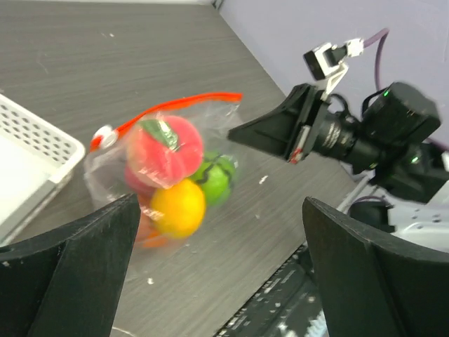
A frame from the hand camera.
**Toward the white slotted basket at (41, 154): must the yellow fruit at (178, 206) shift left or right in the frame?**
left

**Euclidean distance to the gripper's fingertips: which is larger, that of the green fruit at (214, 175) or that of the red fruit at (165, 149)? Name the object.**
the green fruit

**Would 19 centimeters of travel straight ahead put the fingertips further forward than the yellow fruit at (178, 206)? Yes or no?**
yes

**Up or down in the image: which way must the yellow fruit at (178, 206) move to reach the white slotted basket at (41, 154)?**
up

